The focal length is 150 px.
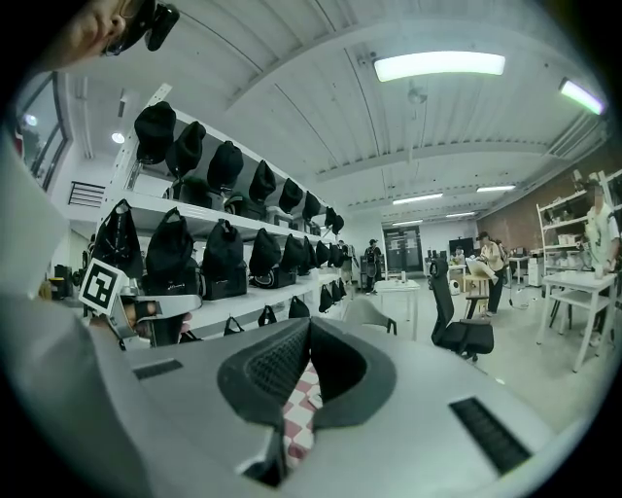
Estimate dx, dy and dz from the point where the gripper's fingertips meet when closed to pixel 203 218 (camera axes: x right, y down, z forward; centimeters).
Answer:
(-41.6, -16.8, 39.5)

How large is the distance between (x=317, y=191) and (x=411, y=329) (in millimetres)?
3312

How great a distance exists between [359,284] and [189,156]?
17.351ft

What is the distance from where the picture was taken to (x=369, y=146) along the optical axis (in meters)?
1.901

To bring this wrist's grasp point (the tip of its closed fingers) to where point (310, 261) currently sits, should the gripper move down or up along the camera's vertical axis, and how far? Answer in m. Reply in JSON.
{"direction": "down", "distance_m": 0.053}

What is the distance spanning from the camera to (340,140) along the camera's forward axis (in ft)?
5.959

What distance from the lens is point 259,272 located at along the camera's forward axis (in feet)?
2.364

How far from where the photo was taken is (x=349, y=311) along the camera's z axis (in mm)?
1365

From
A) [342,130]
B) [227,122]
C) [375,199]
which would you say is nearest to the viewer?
[227,122]

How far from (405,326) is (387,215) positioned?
12.039ft

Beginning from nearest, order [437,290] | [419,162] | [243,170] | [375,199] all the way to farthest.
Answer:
[243,170], [437,290], [419,162], [375,199]

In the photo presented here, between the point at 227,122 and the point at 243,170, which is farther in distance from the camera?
the point at 227,122

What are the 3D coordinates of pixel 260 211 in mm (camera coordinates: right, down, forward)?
(-353, -255, 1004)

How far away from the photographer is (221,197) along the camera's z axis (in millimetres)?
734

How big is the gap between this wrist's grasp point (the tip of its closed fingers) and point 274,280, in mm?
981

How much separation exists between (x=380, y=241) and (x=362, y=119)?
375.9 cm

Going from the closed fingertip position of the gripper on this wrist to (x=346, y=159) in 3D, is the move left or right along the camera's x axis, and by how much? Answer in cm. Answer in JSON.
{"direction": "right", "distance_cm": 62.3}

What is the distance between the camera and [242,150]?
0.682 m

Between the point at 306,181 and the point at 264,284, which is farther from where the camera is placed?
the point at 306,181

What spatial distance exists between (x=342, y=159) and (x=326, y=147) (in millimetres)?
411

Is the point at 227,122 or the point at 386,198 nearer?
the point at 227,122

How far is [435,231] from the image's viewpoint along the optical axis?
401.2cm

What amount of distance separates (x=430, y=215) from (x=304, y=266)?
5108 mm

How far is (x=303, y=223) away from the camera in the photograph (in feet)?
4.389

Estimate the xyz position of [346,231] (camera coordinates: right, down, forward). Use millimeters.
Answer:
(1256, -564, 4982)

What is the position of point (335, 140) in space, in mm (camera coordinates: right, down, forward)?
(367, -1533, 1820)

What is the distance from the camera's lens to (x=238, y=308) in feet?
1.961
